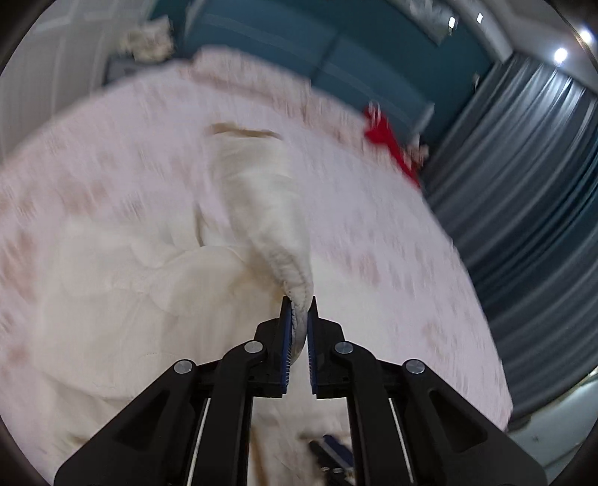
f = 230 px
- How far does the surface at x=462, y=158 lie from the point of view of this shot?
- 1.46 m.
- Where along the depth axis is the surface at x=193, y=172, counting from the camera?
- 0.44 m.
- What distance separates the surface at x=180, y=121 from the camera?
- 0.54 m.
